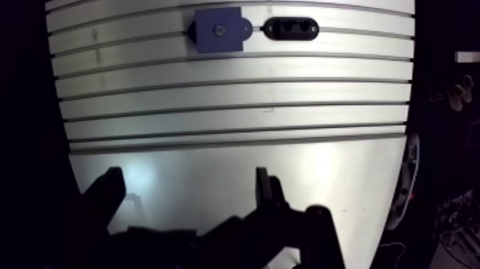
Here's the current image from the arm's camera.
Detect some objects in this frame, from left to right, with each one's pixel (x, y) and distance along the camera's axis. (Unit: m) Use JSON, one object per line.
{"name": "blue square block", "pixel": [221, 30], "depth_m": 0.413}
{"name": "black oval socket", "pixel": [297, 28], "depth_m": 0.442}
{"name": "shoe", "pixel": [455, 94], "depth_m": 1.415}
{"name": "shoe", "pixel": [468, 82], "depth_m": 1.355}

